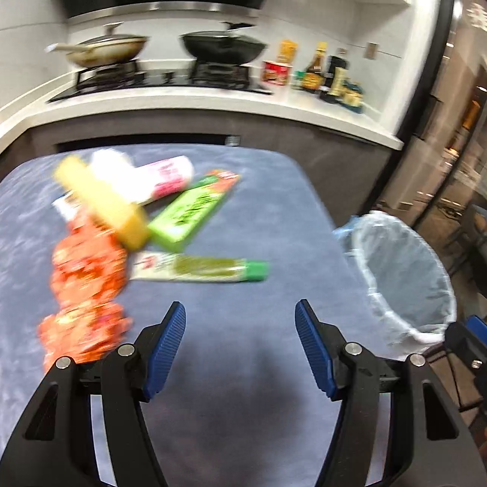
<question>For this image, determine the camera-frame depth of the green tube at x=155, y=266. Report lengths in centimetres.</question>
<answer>Approximately 23.0cm.</answer>
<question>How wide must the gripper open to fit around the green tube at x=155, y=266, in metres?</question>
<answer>0.026m, roughly.</answer>
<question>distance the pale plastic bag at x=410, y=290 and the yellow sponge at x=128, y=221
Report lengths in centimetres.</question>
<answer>roughly 51.7cm</answer>
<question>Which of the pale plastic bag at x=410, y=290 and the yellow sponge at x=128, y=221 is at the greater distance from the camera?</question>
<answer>That's the pale plastic bag.</answer>
